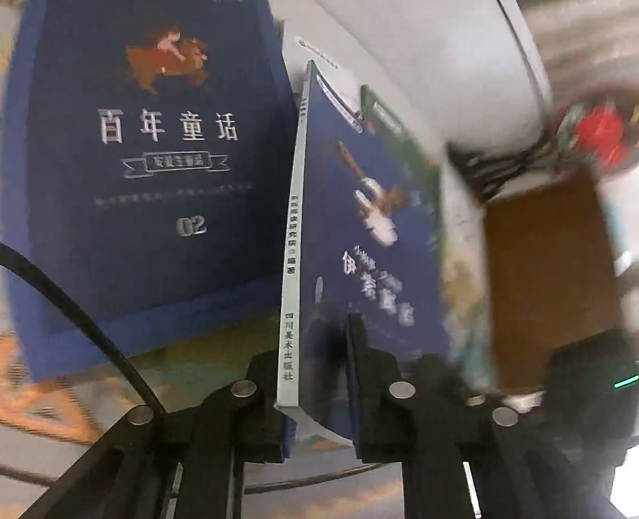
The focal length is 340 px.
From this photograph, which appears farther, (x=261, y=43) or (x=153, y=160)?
(x=261, y=43)

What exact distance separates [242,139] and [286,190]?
0.04 meters

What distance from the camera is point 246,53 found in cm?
16.6

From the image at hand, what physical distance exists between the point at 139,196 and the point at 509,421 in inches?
5.62

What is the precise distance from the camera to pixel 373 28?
304mm

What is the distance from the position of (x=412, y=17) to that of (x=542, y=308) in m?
0.46

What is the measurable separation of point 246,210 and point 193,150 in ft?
0.12

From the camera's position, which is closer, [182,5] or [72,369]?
[72,369]

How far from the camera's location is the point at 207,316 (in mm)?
131

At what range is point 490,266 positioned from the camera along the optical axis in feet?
1.77

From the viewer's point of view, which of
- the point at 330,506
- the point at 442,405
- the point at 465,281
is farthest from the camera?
the point at 465,281

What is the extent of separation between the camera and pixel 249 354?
0.494ft

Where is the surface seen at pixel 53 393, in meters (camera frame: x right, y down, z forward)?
(-0.096, 0.051, 0.086)

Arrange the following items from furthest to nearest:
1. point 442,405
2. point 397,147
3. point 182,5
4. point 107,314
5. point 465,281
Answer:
point 465,281
point 397,147
point 182,5
point 107,314
point 442,405

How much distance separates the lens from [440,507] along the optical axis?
4.4 cm

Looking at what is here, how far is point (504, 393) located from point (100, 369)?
1.747 ft

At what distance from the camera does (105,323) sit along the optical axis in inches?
4.02

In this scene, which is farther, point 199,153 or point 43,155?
point 199,153

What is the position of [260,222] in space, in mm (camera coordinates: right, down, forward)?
(-28, -18, 158)

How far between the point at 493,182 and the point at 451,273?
0.890 ft

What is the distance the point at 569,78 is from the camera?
0.33 metres

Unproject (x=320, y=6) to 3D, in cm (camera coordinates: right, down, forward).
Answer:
(0.0, -26.0, 27.5)

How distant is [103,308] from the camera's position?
0.337ft
